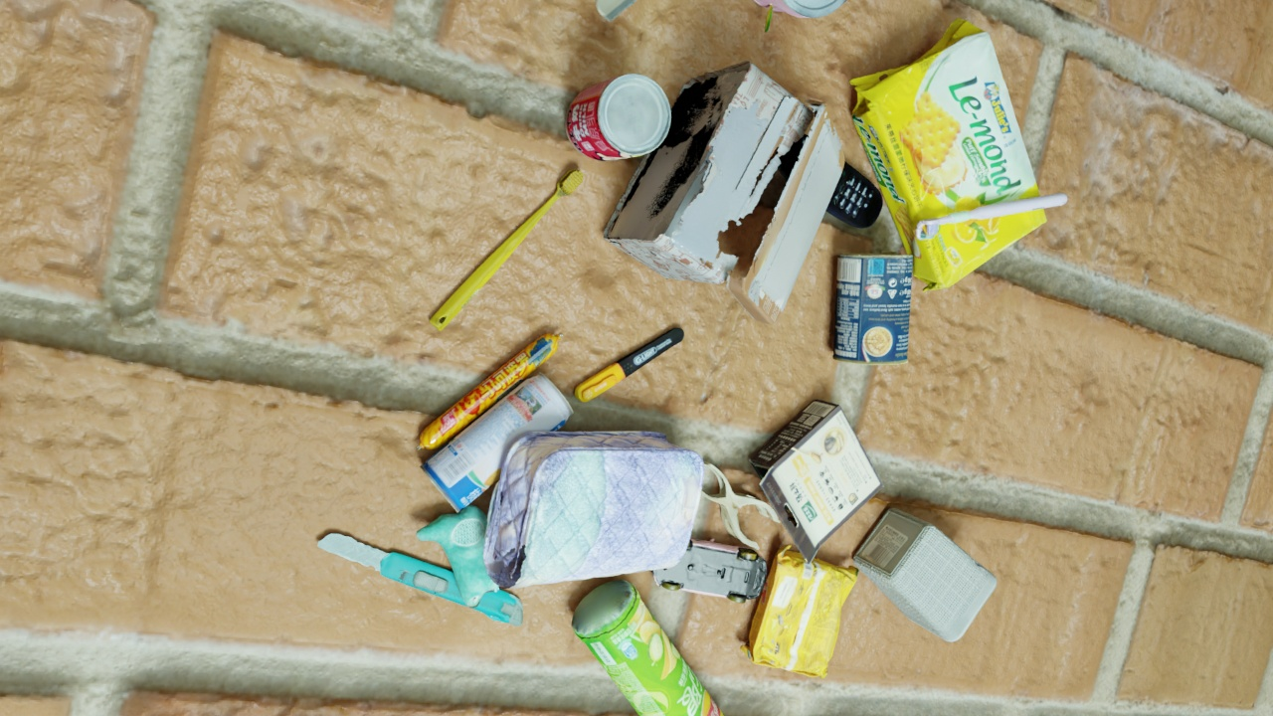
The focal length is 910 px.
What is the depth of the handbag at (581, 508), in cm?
82.1
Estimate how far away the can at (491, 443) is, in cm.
80.6
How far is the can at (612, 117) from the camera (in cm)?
78.3
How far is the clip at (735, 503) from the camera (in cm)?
92.8
